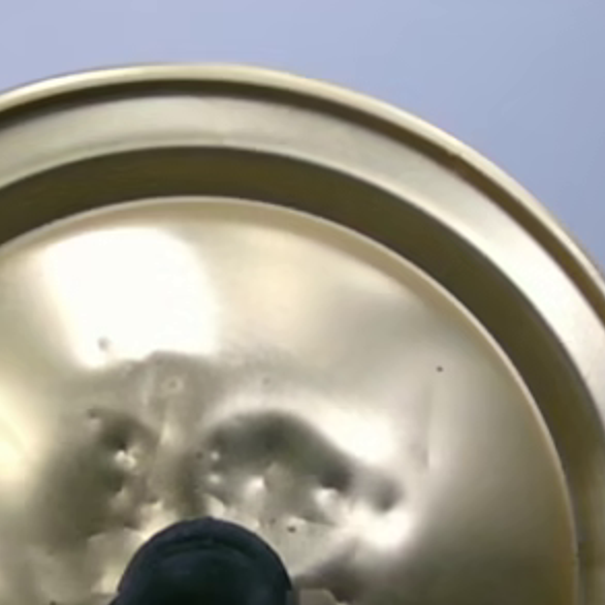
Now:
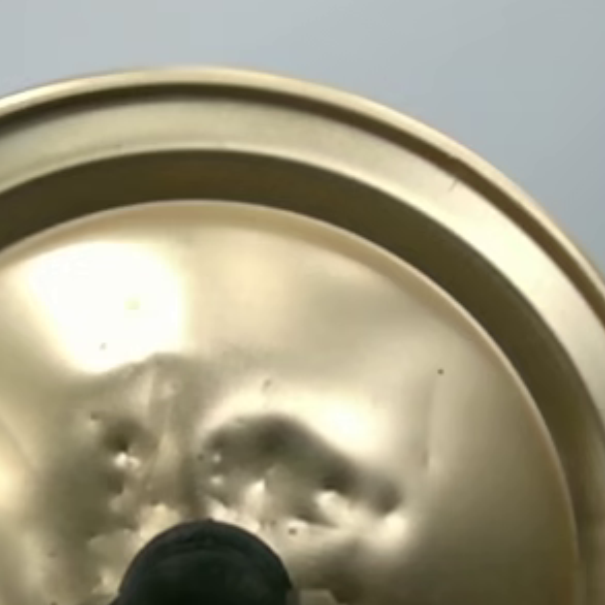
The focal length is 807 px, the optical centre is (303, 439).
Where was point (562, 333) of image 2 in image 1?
moved
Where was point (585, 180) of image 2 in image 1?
[584, 60]
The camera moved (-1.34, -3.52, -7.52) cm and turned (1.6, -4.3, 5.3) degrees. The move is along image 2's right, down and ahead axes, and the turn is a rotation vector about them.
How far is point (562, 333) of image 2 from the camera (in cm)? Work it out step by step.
Match in image 1: it moved, so can't triangulate
Depth ≈ 16.3 cm
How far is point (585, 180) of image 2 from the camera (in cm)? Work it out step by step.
Match in image 1: (584, 60)
Lens distortion: small
With the camera's turn undone = (584, 60) rotated by (-1.6, 4.3, -5.3) degrees = (613, 50)
Disparity in y = 50 - 180 = -130 px
Pixels from centre = 50 - 439 = -389 px
Depth = (focal length * move down - pixels from centre * move ahead) / disparity = (807 * (-3.52) - (-389) * (-7.52)) / (-130) = (-2840.64 - 2925.28) / (-130) = -5765.92 / (-130) = 44.4 cm
